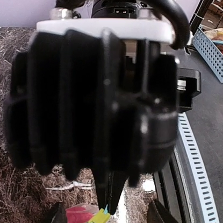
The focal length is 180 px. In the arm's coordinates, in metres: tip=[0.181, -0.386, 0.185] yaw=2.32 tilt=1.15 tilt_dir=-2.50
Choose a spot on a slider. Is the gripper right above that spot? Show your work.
Slider: pixel (101, 219)
Where the gripper would land: (97, 216)
Gap right in the picture ≈ 0.001 m
Gap up in the picture ≈ -0.001 m
Picture right, in the arm's axes = (cos(yaw), sin(yaw)) = (cos(2.32), sin(2.32)) = (-0.681, 0.732)
Picture up, in the arm's axes = (-sin(yaw), cos(yaw)) = (-0.732, -0.681)
Move = gap right × picture right + gap up × picture up = 0.001 × (-0.681, 0.732) + (-0.001) × (-0.732, -0.681) = (0.000, 0.001) m
Target = tip + move = (0.181, -0.386) + (0.000, 0.001) = (0.181, -0.385) m
Length of the move = √(0.000² + 0.001²) = 0.001 m
Lined up (within 0.02 m)? 0.001 < 0.02, so yes
